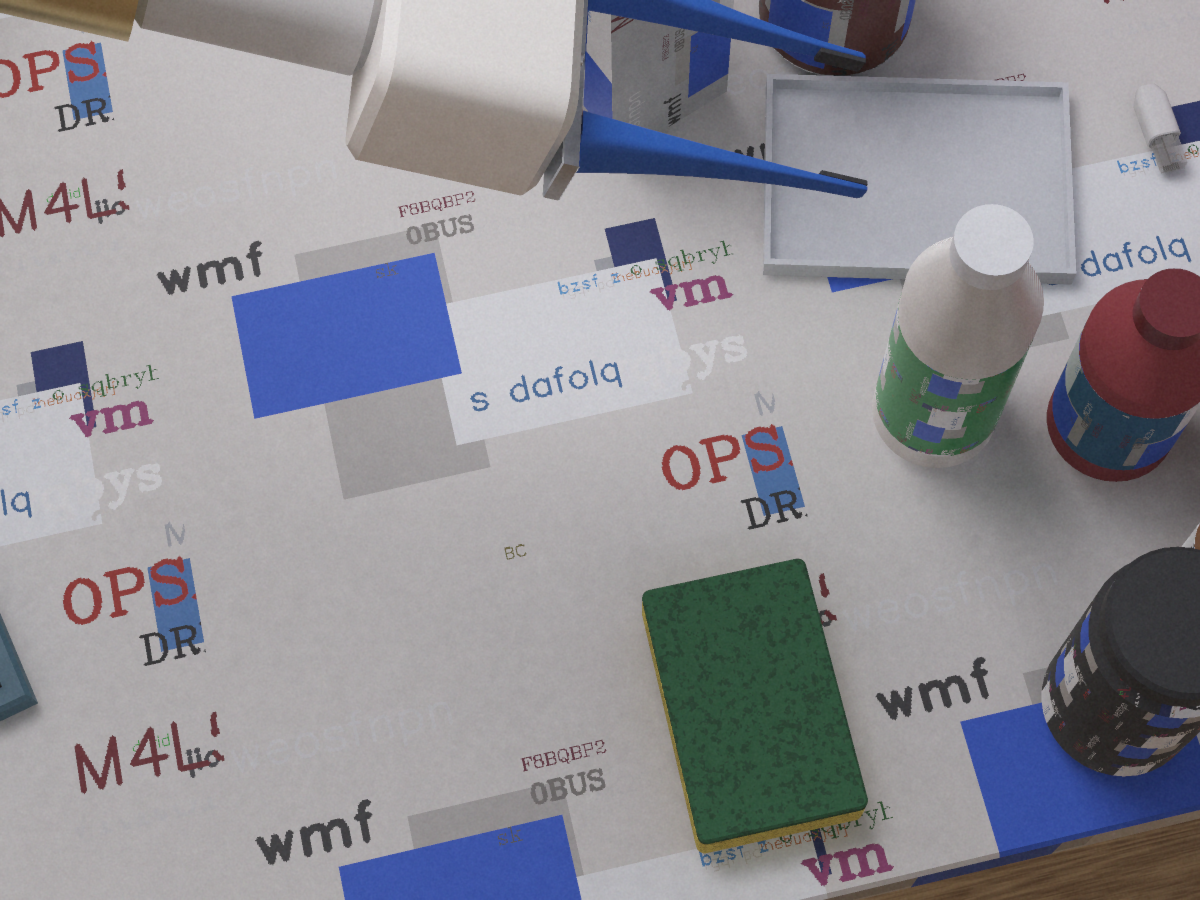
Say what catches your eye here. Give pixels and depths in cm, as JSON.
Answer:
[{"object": "tray", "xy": [914, 170], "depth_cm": 101.7}, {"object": "plug", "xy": [1159, 127], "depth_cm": 101.2}]

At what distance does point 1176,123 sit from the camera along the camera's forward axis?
101.4 cm

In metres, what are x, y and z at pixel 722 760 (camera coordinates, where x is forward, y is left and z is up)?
(0.893, -0.051, -0.129)

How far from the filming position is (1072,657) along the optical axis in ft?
2.81

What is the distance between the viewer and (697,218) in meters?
1.01

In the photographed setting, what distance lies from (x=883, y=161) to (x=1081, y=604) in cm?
23.1

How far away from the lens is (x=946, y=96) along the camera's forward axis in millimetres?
1031

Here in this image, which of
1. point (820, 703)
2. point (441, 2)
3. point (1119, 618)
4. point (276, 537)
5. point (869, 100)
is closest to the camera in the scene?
point (441, 2)

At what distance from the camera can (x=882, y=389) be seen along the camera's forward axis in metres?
0.94

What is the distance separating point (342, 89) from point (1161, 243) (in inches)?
15.58

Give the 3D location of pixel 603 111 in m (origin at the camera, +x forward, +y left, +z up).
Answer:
(0.993, -0.002, 0.156)

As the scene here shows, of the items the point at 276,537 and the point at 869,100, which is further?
the point at 869,100

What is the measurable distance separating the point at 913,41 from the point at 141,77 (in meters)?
0.38

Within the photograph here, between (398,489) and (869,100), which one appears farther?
(869,100)

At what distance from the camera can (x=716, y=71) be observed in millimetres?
1011

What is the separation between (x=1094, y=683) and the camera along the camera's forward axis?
83.4cm

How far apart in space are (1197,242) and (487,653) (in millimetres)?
382

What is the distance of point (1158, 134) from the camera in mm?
1011
